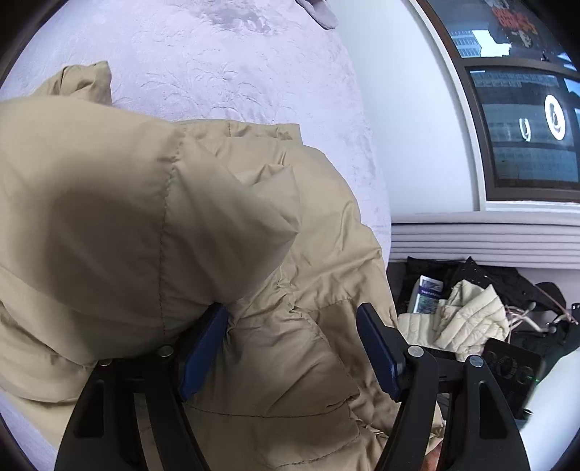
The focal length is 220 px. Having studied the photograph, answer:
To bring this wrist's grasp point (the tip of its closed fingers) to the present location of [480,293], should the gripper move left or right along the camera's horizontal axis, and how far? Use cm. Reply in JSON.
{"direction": "right", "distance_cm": 71.2}

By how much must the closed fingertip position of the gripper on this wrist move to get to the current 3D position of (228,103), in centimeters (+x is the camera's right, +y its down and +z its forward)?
(-6.9, -19.3, 7.0)

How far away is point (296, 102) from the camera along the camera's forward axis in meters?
0.292

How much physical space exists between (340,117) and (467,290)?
0.775m

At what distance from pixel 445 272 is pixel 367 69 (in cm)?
94.6

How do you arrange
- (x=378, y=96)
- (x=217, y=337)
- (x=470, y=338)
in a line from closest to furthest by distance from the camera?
(x=217, y=337) → (x=470, y=338) → (x=378, y=96)

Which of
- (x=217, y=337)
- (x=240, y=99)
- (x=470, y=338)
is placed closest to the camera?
(x=217, y=337)

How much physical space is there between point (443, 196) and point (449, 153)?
205mm

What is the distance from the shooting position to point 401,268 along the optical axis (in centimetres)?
101.1

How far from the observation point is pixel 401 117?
28.75 inches

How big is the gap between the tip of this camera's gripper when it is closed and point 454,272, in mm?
966

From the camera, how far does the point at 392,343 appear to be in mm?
80

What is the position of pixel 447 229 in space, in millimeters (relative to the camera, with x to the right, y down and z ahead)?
(696, -81, 827)

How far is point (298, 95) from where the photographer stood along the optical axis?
0.297 m

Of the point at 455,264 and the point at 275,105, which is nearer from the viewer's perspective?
the point at 275,105

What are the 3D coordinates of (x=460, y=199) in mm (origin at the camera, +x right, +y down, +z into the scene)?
(756, -216, 783)

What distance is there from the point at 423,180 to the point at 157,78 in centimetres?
100.5

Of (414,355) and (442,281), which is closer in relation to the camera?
(414,355)

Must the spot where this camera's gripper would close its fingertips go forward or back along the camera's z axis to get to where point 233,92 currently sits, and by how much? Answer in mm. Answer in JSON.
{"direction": "forward", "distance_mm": 72}

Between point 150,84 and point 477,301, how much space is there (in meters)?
0.996

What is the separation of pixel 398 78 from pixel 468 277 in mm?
874

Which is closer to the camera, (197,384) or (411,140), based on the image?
(197,384)

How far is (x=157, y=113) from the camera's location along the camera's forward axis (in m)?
0.148

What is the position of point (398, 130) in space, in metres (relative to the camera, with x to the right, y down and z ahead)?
(0.446, -0.491, 0.772)

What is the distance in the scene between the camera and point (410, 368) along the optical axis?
6.6 cm

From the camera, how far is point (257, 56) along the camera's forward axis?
0.231 metres

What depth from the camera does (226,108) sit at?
0.200 metres
